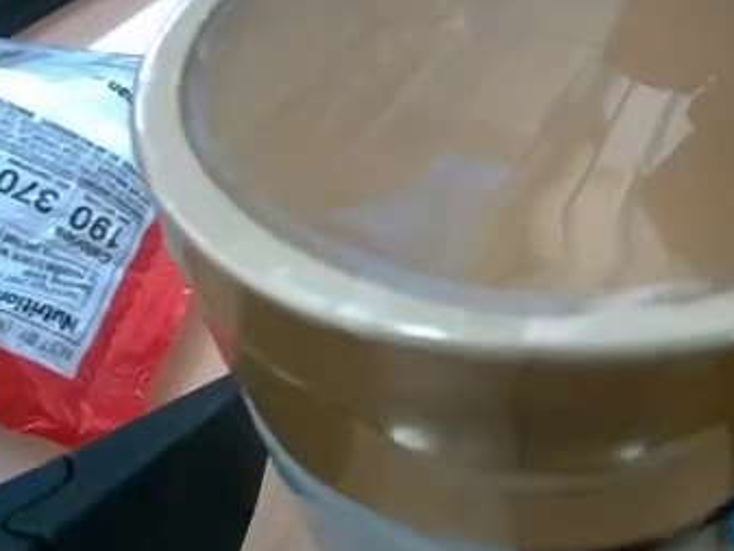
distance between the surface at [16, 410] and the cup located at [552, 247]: 11.0 cm
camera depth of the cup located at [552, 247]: 10.0 cm
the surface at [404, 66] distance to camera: 9.7 cm
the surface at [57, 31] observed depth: 29.3 cm
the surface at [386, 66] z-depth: 9.6 cm
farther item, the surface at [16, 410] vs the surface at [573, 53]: The surface at [16, 410]
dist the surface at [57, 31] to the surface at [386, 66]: 24.1 cm
